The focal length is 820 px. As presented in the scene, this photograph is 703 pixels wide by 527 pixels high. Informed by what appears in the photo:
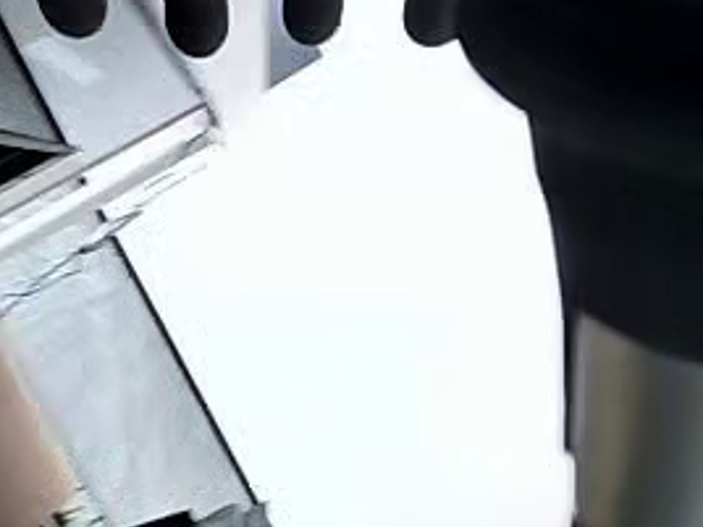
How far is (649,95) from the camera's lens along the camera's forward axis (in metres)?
0.064

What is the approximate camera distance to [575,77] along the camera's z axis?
0.219ft

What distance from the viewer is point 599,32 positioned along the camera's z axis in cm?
6.4

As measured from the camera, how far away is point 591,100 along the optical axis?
67mm

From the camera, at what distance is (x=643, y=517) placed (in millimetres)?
111

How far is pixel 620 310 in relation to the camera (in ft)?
0.278

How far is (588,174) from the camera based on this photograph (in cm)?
7.6

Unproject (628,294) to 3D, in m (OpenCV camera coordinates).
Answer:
(0.027, 0.003, 0.082)

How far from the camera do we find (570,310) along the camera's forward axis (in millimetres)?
93

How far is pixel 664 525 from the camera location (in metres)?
0.110
